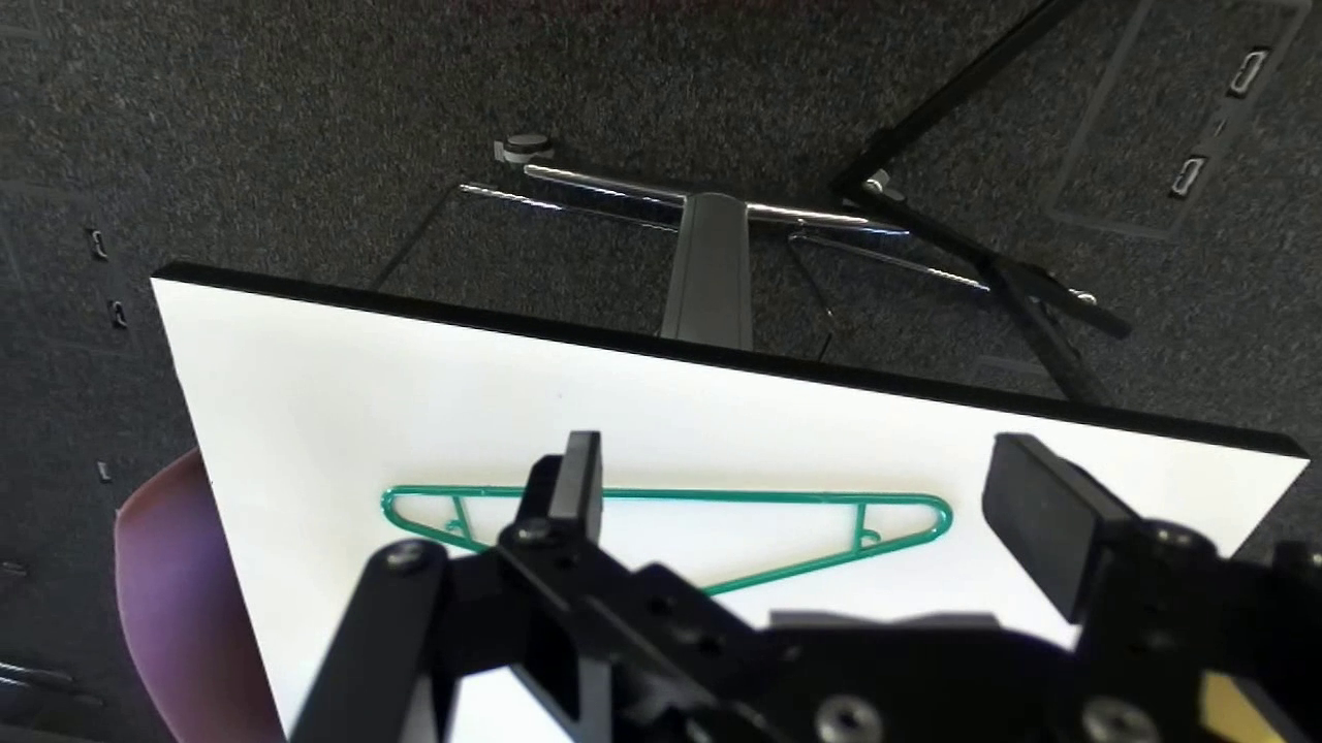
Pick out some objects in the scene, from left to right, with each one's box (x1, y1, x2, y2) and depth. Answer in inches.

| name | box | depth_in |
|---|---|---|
| purple chair | [115, 450, 286, 743] | 26.3 |
| black metal stand | [831, 0, 1131, 405] | 41.0 |

